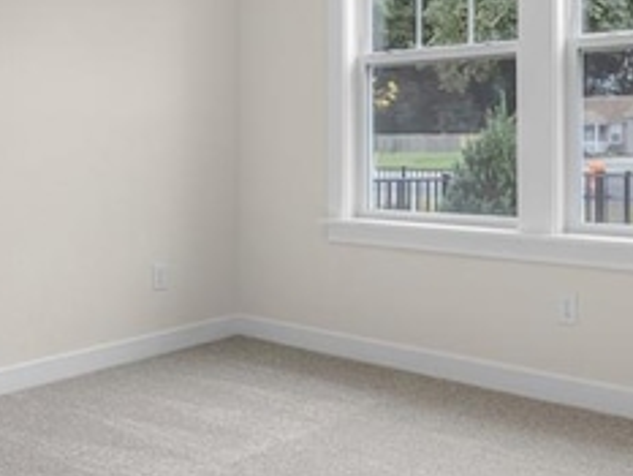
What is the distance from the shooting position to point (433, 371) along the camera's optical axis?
12.9 ft

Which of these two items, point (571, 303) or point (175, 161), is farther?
point (175, 161)

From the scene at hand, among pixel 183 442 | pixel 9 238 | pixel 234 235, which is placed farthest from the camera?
pixel 234 235

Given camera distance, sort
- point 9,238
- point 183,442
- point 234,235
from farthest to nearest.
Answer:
1. point 234,235
2. point 9,238
3. point 183,442

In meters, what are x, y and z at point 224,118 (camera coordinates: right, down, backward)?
(-0.48, -0.65, -4.62)

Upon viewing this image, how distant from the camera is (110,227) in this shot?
164 inches

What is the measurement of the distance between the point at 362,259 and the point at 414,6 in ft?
4.06

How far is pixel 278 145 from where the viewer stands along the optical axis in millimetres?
4498

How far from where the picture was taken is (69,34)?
3.90 m

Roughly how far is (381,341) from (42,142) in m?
1.78

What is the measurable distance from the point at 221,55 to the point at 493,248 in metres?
1.86

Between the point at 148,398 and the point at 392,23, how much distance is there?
79.8 inches

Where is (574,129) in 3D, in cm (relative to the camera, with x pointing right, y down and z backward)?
(107, -45, -344)

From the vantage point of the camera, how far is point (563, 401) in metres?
3.48

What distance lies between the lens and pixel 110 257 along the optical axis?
4.17m

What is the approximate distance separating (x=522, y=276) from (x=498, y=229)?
241mm

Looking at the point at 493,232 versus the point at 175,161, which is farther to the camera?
the point at 175,161

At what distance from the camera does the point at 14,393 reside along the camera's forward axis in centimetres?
383

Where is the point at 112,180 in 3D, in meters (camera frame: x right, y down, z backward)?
(-0.95, -0.28, -4.15)

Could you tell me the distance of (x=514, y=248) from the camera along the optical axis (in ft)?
11.7

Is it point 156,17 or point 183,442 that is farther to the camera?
point 156,17

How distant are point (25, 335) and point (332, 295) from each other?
140 centimetres

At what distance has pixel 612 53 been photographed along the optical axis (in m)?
3.29
